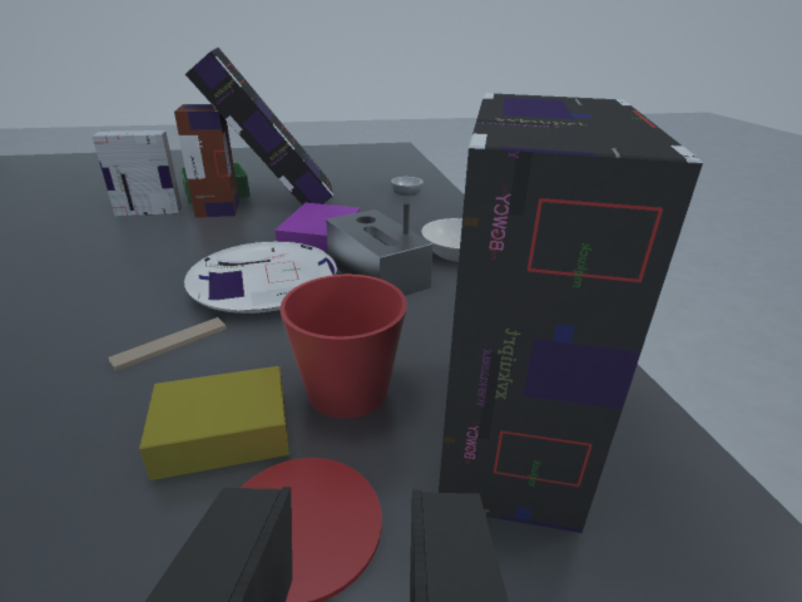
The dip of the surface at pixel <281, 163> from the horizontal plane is 90 deg.
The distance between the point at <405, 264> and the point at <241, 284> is 0.17 m.
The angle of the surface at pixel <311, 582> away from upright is 90 deg.
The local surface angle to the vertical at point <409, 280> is 0 deg.
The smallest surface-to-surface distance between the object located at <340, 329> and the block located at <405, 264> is 0.09 m.
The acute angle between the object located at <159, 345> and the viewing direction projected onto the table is 47 deg.
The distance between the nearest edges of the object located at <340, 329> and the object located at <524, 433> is 0.04 m.
